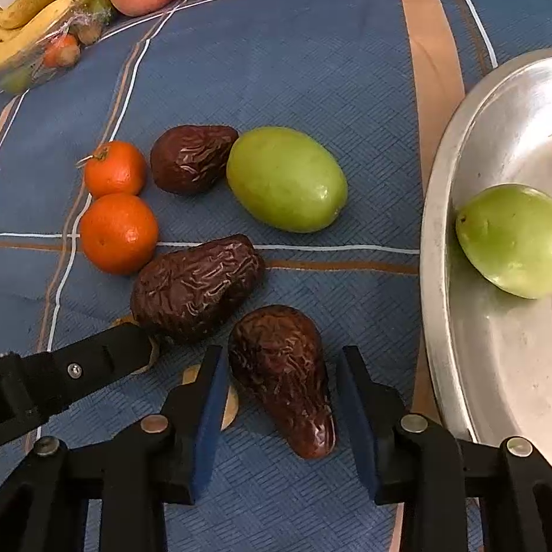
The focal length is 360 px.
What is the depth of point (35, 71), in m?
0.279
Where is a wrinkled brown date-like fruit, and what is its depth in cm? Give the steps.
Location: (275, 351)
Edge pixels: (247, 389), (326, 376)
Size in the image = √((326 - 247)² + (389 - 376)²) = 80 px
Real size ≈ 2.7 cm
Distance = focal length × real size / size in the image = 360 × 2.7 / 80 = 12.2 cm
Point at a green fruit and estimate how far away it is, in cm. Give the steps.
Location: (282, 176)
Edge pixels: (233, 144), (338, 214)
Size in the image = √((338 - 233)² + (214 - 144)²) = 126 px
Real size ≈ 4.9 cm
Distance = focal length × real size / size in the image = 360 × 4.9 / 126 = 14.0 cm
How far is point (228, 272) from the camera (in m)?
0.136
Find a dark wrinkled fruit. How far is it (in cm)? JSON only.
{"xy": [187, 293], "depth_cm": 13.0}
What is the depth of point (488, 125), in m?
0.117
